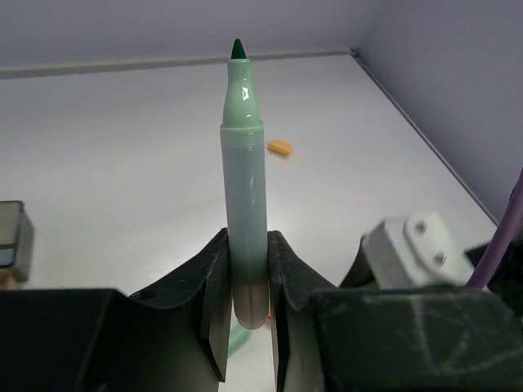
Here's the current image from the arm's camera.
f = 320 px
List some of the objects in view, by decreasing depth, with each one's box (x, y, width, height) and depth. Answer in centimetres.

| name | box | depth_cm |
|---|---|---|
| orange block | [268, 139, 25, 18] | 59.6 |
| gray metal box | [0, 201, 34, 81] | 34.3 |

